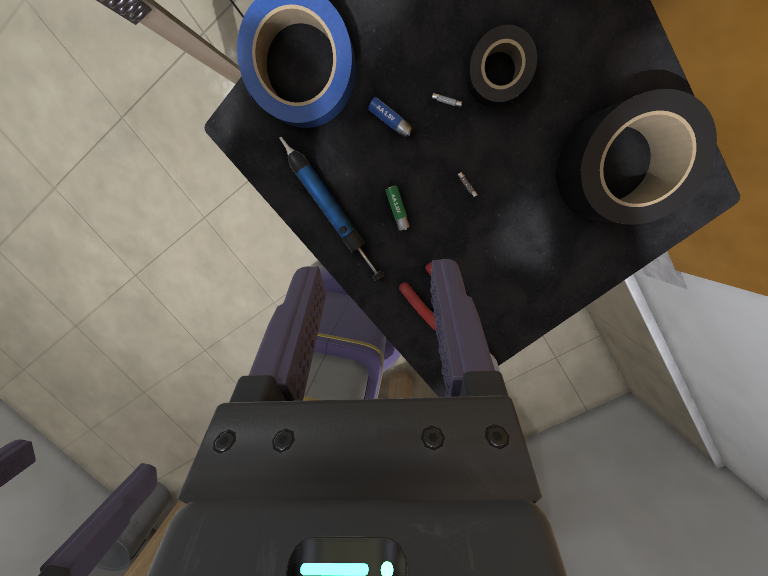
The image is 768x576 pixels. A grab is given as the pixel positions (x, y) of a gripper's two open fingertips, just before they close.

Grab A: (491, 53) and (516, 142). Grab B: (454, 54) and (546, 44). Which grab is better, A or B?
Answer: B

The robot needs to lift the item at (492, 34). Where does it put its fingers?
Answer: [[466, 41], [527, 100]]

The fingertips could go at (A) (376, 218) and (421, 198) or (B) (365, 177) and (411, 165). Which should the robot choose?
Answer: A

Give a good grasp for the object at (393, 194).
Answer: [[383, 213], [412, 203]]

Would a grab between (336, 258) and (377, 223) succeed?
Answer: No

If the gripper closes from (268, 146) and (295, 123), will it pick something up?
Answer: No

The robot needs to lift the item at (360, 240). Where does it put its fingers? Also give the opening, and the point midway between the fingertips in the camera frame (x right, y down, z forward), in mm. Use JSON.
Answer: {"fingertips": [[310, 205], [337, 184]], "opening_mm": 40, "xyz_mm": [-70, -107, 344]}

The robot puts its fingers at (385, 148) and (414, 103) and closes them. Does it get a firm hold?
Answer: Yes

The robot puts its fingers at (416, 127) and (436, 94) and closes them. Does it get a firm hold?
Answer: No

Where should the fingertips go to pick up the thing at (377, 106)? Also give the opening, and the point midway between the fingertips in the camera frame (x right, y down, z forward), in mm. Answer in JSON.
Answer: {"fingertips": [[381, 135], [401, 104]], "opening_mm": 36, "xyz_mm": [8, -179, 317]}

